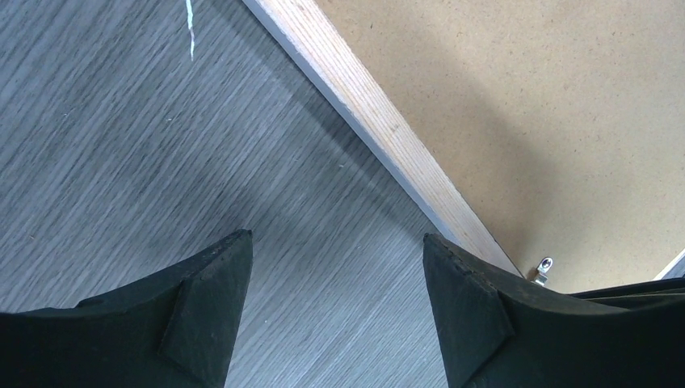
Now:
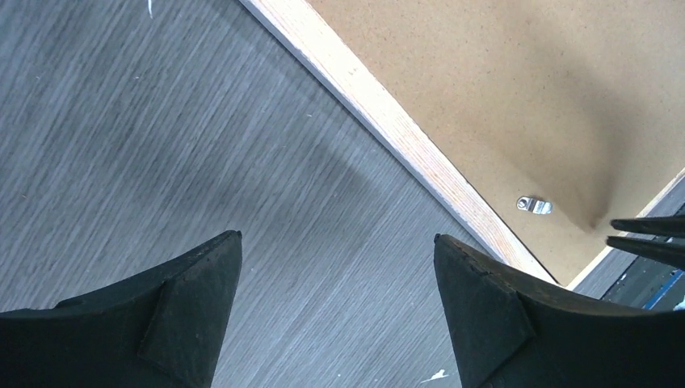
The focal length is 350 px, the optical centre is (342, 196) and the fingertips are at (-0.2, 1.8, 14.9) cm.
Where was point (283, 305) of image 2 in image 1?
[294, 359]
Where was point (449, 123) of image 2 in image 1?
[482, 181]
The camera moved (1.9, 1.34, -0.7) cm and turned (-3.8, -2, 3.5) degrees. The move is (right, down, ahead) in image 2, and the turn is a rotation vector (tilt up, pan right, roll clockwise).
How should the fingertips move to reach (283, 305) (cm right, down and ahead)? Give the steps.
Match in image 1: (294, 359)
Lens distortion: small
With the camera's turn undone = (294, 359) rotated by (3.8, 2, -3.5) degrees = (317, 333)
Parallax in x = 317 - 283 = 34 px
Pixels from centre = 317 - 342 = -25 px
Depth = (focal length * move right - pixels from centre * move ahead) / parallax = (350 * 1.9 - (-25) * (-0.7)) / 34 = (665 - 17.5) / 34 = 647.5 / 34 = 19.0 cm
Right of the camera = (x - centre x) * depth / focal length = (283 - 342) * 19.0 / 350 = -3.2 cm
Down from the camera = (y - centre y) * depth / focal length = (305 - 196) * 19.0 / 350 = 5.9 cm
From the fingertips = (right, down, depth) - fingertips = (-3.2, 5.9, 19.0) - (-0.2, 1.8, 14.9) = (-3.0, 4.1, 4.1) cm
Between the fingers? no
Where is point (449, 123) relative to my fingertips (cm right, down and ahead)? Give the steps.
Match in image 1: (482, 181)
Lens distortion: small
With the camera's turn undone = (482, 181) rotated by (3.8, 2, -3.5) degrees = (495, 148)
Parallax in x = 495 - 449 = 46 px
Pixels from centre = 495 - 342 = 153 px
Depth = (focal length * move right - pixels from centre * move ahead) / parallax = (350 * 1.9 - 153 * (-0.7)) / 46 = (665 - (-107.1)) / 46 = 772.1 / 46 = 16.8 cm
Right of the camera = (x - centre x) * depth / focal length = (449 - 342) * 16.8 / 350 = 5.1 cm
Down from the camera = (y - centre y) * depth / focal length = (123 - 196) * 16.8 / 350 = -3.5 cm
From the fingertips = (right, down, depth) - fingertips = (5.1, -3.5, 16.8) - (-0.2, 1.8, 14.9) = (5.3, -5.3, 1.9) cm
Between the fingers? no
